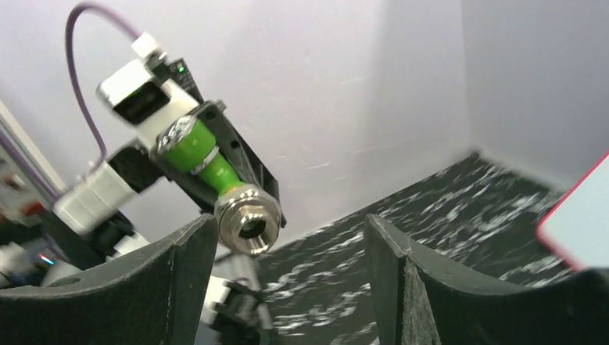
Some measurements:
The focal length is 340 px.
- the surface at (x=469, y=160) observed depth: 96.0 centimeters.
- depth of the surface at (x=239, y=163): 28.0 centimeters.
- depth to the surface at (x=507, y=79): 80.9 centimeters.
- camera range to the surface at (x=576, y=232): 58.2 centimeters.
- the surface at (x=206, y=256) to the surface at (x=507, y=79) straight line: 89.3 centimeters.
